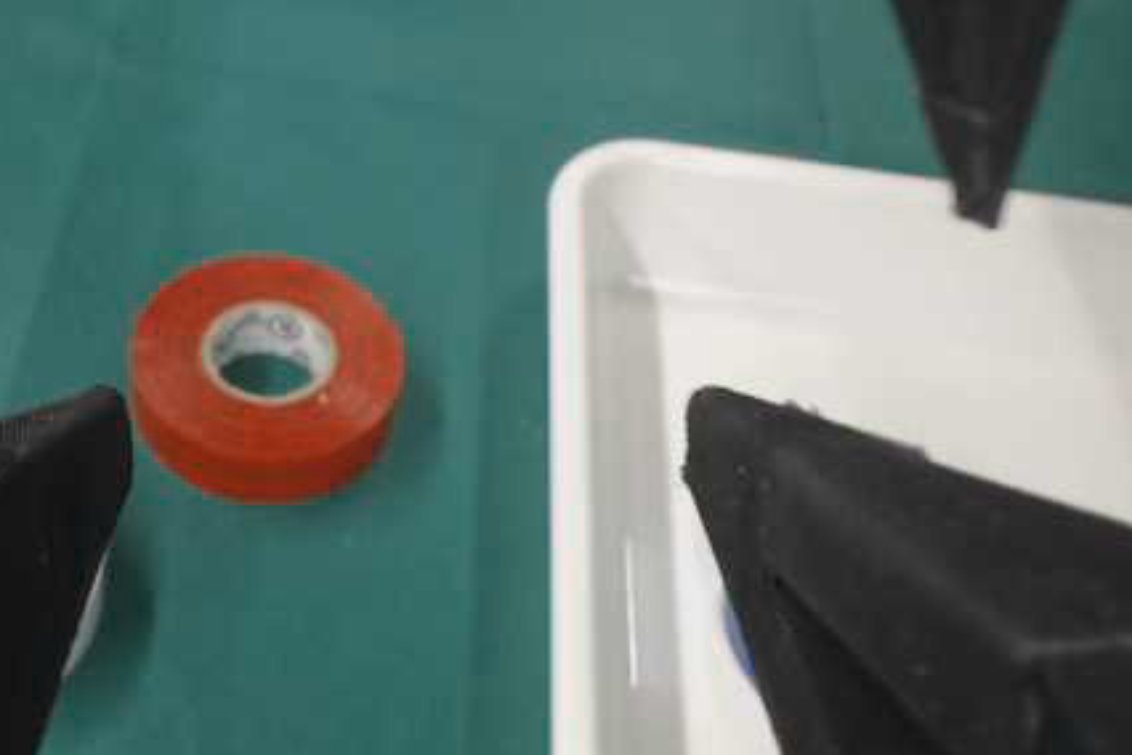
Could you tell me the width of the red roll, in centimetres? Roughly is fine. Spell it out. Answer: seven centimetres
